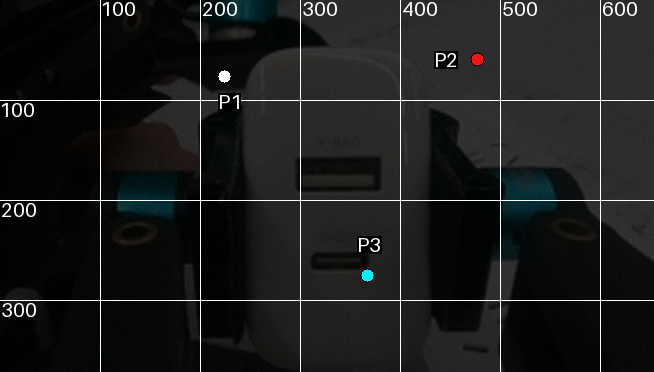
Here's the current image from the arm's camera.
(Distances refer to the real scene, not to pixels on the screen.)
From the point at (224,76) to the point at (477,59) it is 309 mm.
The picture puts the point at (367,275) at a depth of 96 mm.
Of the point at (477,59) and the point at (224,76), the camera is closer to the point at (224,76).
